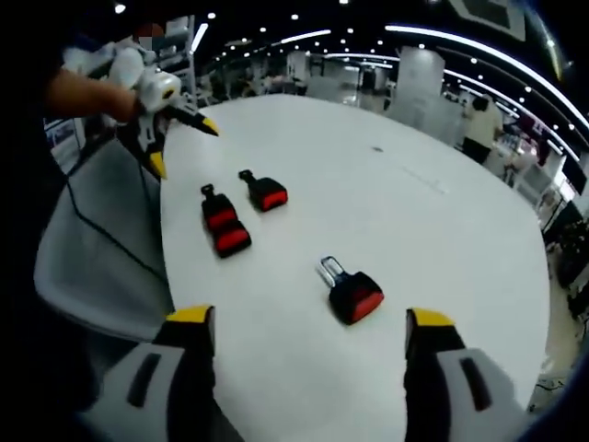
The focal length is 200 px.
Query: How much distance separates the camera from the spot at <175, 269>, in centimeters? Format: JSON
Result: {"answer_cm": 23.7}
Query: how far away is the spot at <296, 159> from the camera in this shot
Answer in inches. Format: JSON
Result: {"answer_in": 18.6}
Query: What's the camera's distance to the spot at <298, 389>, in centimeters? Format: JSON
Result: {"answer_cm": 14.3}
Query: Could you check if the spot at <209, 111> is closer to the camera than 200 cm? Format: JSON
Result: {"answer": true}
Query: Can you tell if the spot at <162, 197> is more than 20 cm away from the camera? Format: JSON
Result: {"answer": true}
